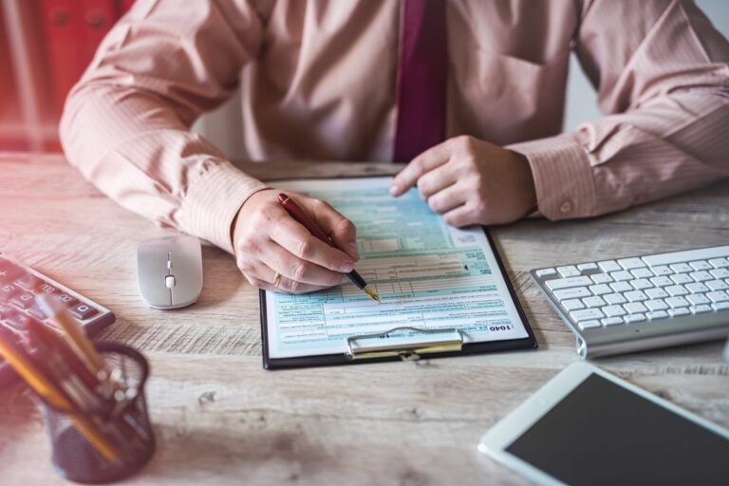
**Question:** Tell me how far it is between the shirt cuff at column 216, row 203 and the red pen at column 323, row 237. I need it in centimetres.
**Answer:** 13.2 centimeters.

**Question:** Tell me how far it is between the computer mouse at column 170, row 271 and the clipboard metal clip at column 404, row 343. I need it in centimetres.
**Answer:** 23.0 centimeters.

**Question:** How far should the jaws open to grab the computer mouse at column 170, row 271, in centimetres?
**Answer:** 5.9 centimeters.

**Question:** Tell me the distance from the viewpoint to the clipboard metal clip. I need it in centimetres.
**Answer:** 86.9 centimeters.

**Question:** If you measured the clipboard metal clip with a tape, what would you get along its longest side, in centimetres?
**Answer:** 9.6 centimeters.

